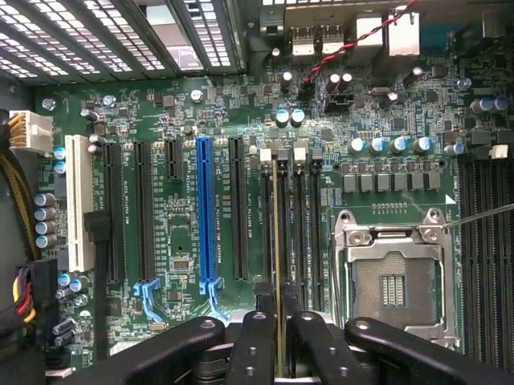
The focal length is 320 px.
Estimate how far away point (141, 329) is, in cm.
20.9
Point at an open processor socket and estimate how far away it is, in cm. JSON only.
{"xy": [393, 277], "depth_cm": 19.9}
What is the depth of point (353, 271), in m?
0.20
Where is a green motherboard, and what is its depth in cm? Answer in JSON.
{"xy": [185, 103], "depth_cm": 20.8}
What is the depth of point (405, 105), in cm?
20.2
